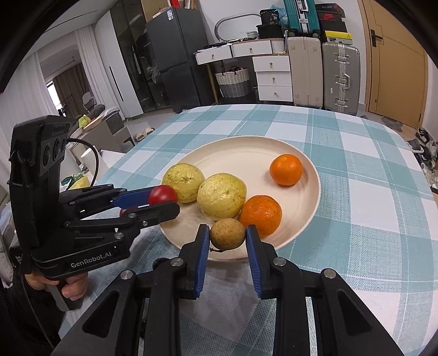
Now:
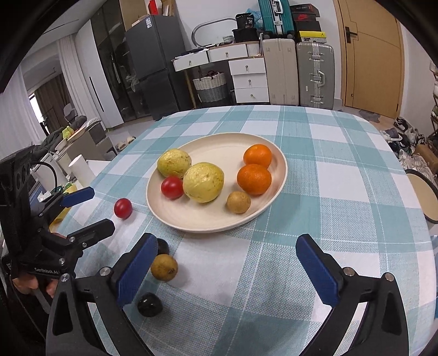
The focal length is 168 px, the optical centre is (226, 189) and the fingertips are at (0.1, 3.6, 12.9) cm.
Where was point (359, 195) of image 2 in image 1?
[390, 224]
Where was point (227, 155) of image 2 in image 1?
[251, 163]
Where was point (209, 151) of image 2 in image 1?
[231, 155]
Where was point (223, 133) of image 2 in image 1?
[247, 136]
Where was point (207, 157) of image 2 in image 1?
[228, 162]
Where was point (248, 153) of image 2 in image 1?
[276, 165]
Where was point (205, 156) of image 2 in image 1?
[225, 161]
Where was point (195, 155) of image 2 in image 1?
[215, 158]
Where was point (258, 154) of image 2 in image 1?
[287, 166]
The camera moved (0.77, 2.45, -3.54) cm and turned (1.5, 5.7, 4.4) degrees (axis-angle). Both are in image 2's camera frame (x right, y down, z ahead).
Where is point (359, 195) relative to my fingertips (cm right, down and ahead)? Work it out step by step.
Same point in image 1: (390, 224)
Lens distortion: too large to triangulate
Depth by eye ≈ 19.6 cm
Right of the camera ≈ 20.1 cm
Down from the camera ≈ 1.0 cm
Offset = (right, down, depth) - fingertips = (20.1, 1.0, 19.6) - (0.1, 3.6, 12.9) = (20.0, -2.6, 6.7) cm
Between the fingers? no
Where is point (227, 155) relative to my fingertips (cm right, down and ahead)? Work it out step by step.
Same point in image 1: (251, 163)
Lens distortion: too large to triangulate
Depth by eye ≈ 30.6 cm
Right of the camera = (x - centre x) * depth / focal length = (227 - 226) * 30.6 / 168 = 0.2 cm
Down from the camera = (y - centre y) * depth / focal length = (155 - 189) * 30.6 / 168 = -6.2 cm
Offset = (right, down, depth) - fingertips = (0.2, -6.2, 30.6) - (0.1, 3.6, 12.9) = (0.1, -9.8, 17.7) cm
Between the fingers? no
